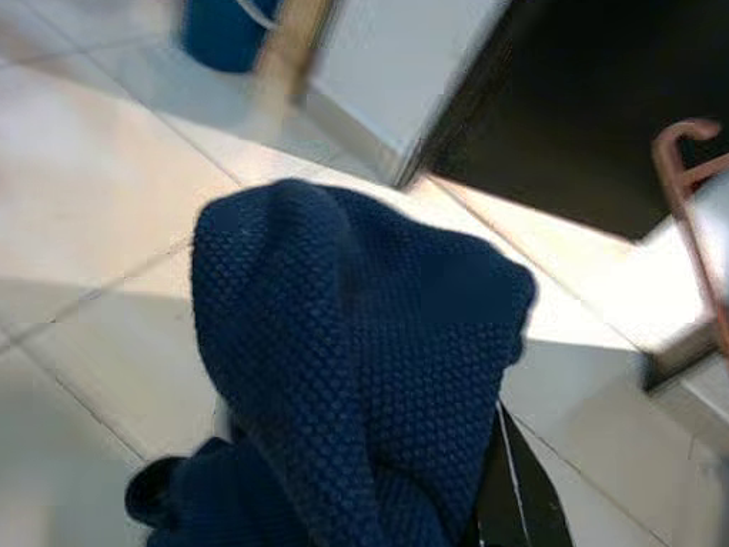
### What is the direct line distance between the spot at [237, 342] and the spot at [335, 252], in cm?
2

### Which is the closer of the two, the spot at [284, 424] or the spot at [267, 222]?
spot at [284, 424]

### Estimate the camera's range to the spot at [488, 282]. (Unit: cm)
9

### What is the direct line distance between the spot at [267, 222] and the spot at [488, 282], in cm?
3

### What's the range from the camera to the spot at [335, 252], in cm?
8

